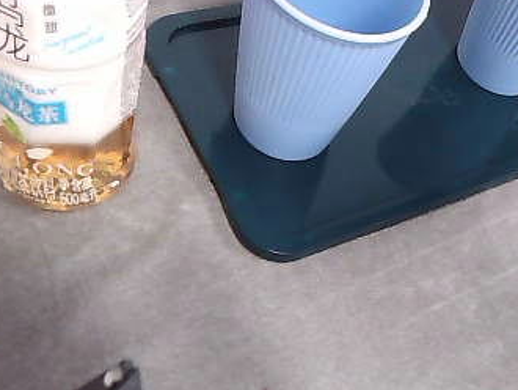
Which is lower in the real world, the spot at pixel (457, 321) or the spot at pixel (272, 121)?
The spot at pixel (457, 321) is lower.
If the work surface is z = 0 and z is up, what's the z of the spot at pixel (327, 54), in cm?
Its height is 9.7 centimeters.
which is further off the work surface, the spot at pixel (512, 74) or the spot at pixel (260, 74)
It's the spot at pixel (260, 74).
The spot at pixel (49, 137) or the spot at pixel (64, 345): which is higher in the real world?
It's the spot at pixel (49, 137).
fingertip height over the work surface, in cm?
The tips are 19.7 centimeters up.
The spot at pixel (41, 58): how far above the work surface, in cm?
It's 10.6 centimeters up.
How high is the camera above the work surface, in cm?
The camera is at 31.2 centimeters.
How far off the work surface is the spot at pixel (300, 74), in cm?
Its height is 7.8 centimeters.
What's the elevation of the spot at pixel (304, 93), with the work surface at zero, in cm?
Its height is 6.6 centimeters.
